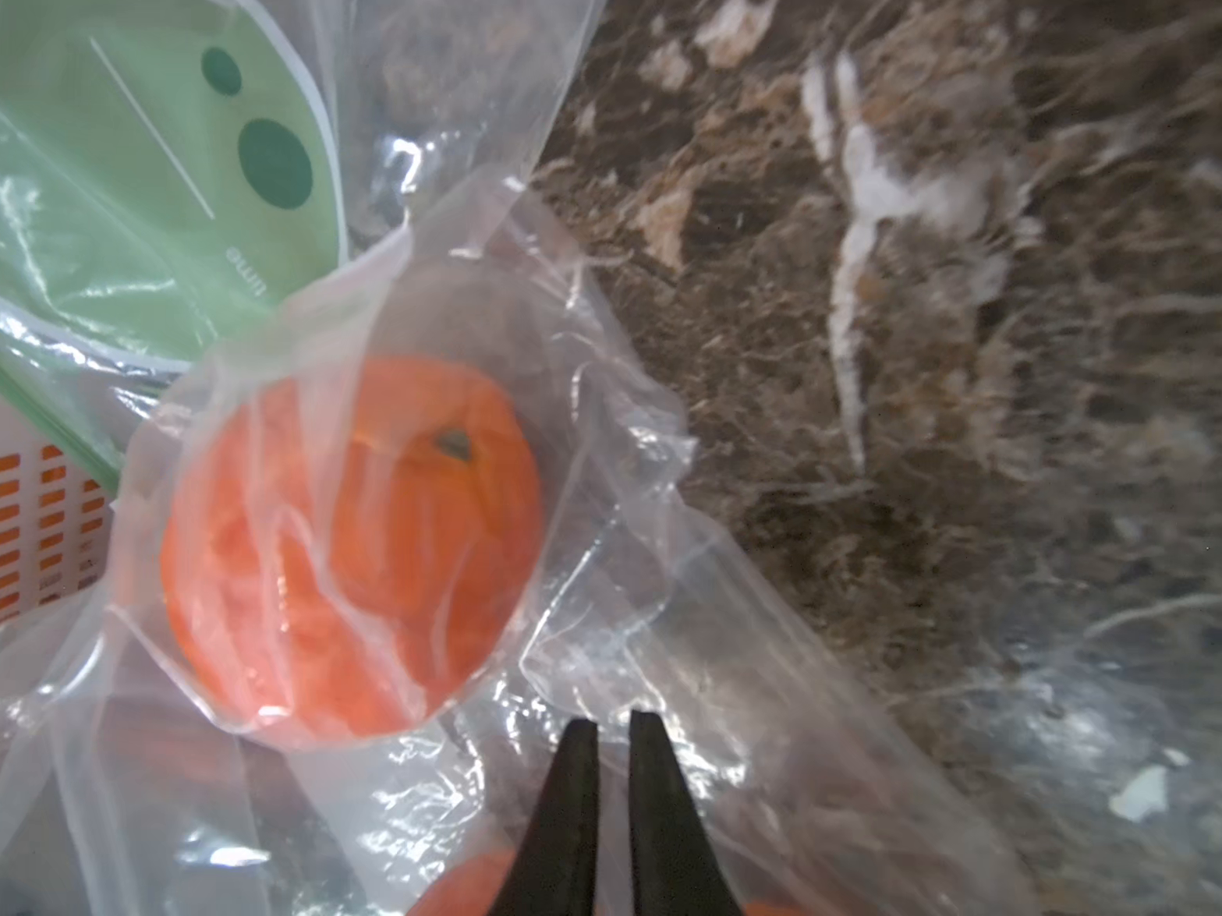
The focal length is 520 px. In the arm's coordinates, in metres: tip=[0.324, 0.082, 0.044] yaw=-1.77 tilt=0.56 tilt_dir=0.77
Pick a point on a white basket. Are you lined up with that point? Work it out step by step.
White basket: pixel (15, 521)
Going straight down, the gripper lands at: (682, 653)
Offset right in the picture ≈ -0.241 m
Offset up in the picture ≈ 0.007 m
Picture right, in the arm's axes = (cos(yaw), sin(yaw)) = (cos(-1.77), sin(-1.77)) = (-0.198, -0.980)
Picture up, in the arm's axes = (-sin(yaw), cos(yaw)) = (0.980, -0.198)
Move = offset right × picture right + offset up × picture up = -0.241 × (-0.198, -0.980) + 0.007 × (0.980, -0.198) = (0.055, 0.235) m
Target = tip + move = (0.324, 0.082) + (0.055, 0.235) = (0.379, 0.317) m
Distance to move = √(0.055² + 0.235²) = 0.241 m
Lined up (within 0.02 m)? 0.241 ≥ 0.02, so no
